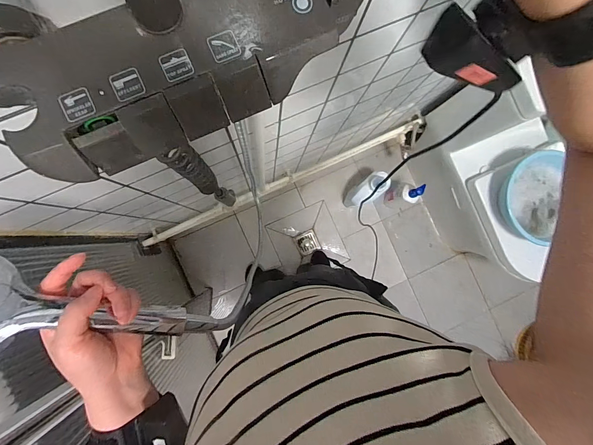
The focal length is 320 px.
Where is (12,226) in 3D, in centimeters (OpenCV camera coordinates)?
(-45.2, 0.6, 50.2)

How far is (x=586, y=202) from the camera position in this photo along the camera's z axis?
218 millimetres

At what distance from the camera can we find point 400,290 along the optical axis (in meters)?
1.394

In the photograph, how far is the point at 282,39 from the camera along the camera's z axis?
16.6 cm

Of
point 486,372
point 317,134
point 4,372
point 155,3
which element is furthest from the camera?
point 317,134

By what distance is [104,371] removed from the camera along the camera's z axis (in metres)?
0.279

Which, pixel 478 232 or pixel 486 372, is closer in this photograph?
pixel 486 372

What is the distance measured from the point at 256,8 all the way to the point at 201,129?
69 mm

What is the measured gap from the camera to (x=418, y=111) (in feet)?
3.721

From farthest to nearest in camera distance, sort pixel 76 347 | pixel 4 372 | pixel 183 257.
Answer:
pixel 183 257 > pixel 4 372 > pixel 76 347

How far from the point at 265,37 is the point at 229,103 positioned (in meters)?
0.038

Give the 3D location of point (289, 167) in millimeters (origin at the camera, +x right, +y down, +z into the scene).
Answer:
(-26, -199, 1138)

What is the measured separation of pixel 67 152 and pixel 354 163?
130.9 centimetres

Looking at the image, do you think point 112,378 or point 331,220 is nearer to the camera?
point 112,378

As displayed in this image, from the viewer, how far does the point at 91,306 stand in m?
0.274

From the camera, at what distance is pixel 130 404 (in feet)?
0.976

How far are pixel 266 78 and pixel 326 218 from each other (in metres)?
1.220

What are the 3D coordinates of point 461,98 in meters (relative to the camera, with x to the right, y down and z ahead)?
(0.521, -0.392, 1.000)

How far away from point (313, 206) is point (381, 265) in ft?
1.302

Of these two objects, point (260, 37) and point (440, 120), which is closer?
point (260, 37)

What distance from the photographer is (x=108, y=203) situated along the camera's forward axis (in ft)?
2.152

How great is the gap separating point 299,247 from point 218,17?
1.233 metres

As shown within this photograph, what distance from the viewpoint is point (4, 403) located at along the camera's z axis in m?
0.487
